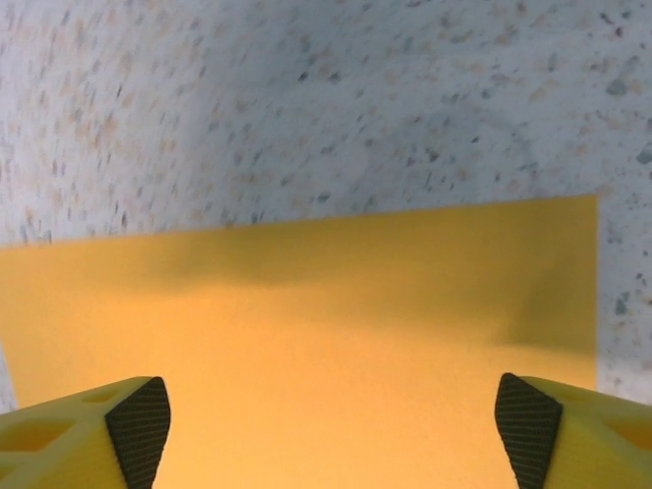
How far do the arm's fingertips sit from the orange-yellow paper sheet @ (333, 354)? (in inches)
Around 1.0 inches.
